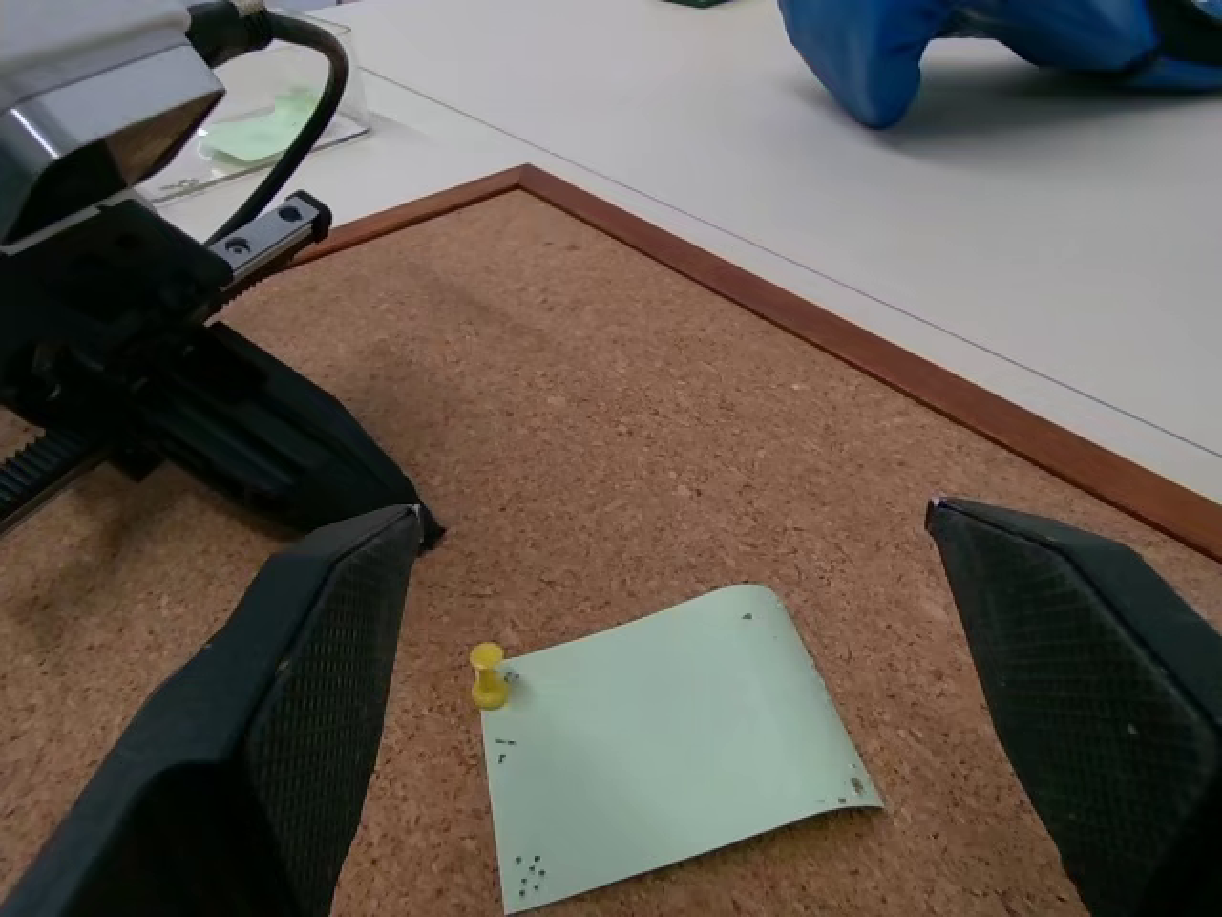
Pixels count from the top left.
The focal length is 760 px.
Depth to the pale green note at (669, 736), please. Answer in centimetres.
About 14.9 cm
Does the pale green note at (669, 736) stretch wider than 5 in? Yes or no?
No
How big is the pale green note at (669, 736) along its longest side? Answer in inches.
About 2.7 in
